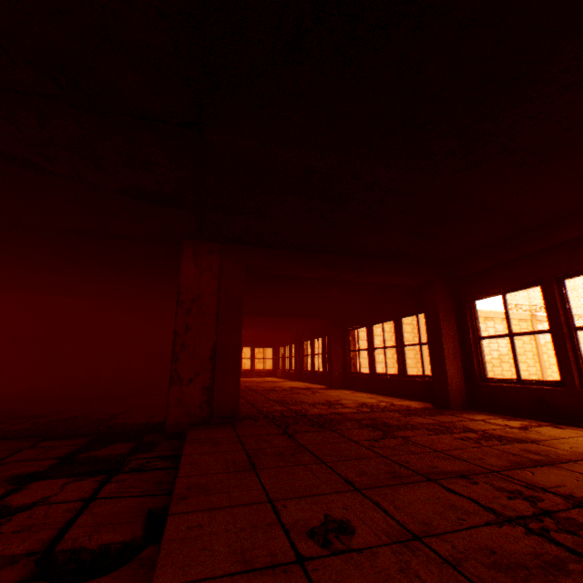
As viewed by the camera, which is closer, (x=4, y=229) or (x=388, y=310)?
(x=4, y=229)

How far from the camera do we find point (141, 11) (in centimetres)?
162

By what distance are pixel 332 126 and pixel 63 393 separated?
9203mm

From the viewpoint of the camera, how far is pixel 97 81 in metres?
2.01

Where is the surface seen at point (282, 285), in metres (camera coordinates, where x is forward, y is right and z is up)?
(7.15, -0.21, 0.15)

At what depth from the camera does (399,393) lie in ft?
23.4

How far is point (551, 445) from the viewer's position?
2.79 meters

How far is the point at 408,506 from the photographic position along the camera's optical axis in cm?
161

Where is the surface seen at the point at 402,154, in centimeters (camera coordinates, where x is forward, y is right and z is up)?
(271, 103, 127)

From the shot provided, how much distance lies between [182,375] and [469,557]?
3636 mm

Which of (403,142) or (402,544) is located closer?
(402,544)

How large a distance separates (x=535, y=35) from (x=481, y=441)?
3.32 meters

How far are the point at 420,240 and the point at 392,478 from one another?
359cm

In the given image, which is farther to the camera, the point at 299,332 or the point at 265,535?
the point at 299,332

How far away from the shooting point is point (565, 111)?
2.25m

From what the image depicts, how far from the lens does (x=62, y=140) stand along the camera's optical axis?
2.53 m

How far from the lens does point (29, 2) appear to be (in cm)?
156

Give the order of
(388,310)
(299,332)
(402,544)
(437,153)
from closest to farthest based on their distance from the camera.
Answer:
(402,544) < (437,153) < (388,310) < (299,332)

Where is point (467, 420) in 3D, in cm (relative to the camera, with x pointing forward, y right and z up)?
(408, 247, -180)

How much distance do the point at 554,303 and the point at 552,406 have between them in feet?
4.68

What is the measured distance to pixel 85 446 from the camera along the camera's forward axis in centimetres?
334

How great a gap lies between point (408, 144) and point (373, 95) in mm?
661

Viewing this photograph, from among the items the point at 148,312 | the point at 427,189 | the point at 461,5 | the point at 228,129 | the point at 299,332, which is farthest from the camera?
the point at 299,332
